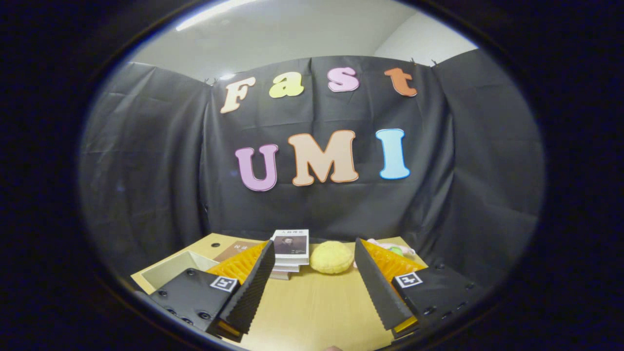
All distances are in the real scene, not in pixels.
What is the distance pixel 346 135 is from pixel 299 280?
33.20 inches

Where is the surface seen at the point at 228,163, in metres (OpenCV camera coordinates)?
(-0.619, -0.149, 1.020)

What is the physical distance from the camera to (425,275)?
0.060 m

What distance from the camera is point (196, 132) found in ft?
3.205

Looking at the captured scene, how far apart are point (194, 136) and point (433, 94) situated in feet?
5.829

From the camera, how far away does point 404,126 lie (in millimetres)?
772

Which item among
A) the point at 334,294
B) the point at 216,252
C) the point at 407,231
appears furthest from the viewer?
the point at 407,231

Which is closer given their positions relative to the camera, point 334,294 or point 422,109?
point 334,294

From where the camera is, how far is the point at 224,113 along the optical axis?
40.10 inches

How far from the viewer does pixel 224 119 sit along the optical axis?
3.332ft

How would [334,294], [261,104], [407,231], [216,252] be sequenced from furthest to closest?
1. [261,104]
2. [407,231]
3. [216,252]
4. [334,294]

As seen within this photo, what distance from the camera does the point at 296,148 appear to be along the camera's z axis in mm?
919

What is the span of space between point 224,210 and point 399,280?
3.986ft

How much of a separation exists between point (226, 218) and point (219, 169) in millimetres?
420

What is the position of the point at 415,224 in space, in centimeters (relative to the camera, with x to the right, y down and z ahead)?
(57.4, 28.6, 76.4)

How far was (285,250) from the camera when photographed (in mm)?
547

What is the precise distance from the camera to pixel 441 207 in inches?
27.50

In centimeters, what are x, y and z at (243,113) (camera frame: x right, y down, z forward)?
(-53.0, -57.4, 98.5)

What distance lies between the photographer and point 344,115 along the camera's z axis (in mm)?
854

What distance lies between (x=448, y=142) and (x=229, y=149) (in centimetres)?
143.9

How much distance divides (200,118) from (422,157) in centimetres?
166.2

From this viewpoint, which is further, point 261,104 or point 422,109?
point 261,104
